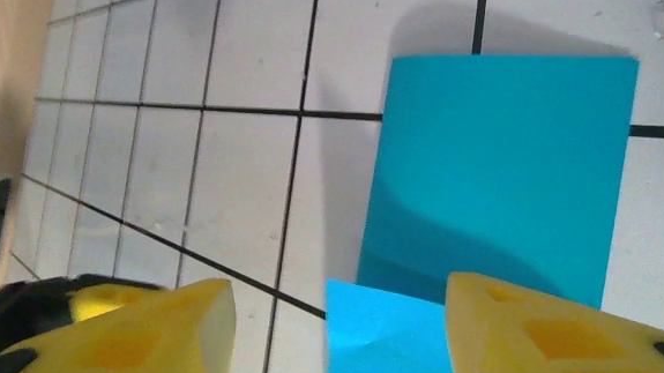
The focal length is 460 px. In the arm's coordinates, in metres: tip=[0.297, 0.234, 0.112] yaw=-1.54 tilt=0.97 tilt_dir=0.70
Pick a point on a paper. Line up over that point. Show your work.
Paper: at (498, 168)
Going straight down, the gripper lands at: (521, 272)
Offset right in the image ≈ -0.004 m
Offset up in the image ≈ 0.038 m
Image right, in the arm's axes = (cos(yaw), sin(yaw)) = (cos(-1.54), sin(-1.54)) = (0.031, -1.000)
Image up, in the arm's axes = (-sin(yaw), cos(yaw)) = (1.000, 0.031)
Move = offset right × image right + offset up × image up = -0.004 × (0.031, -1.000) + 0.038 × (1.000, 0.031) = (0.038, 0.005) m
Target = tip + move = (0.297, 0.234) + (0.038, 0.005) = (0.335, 0.239) m
Length of the move = √(0.038² + 0.005²) = 0.038 m
Lined up before the move (within 0.02 m)? 0.038 ≥ 0.02, so no
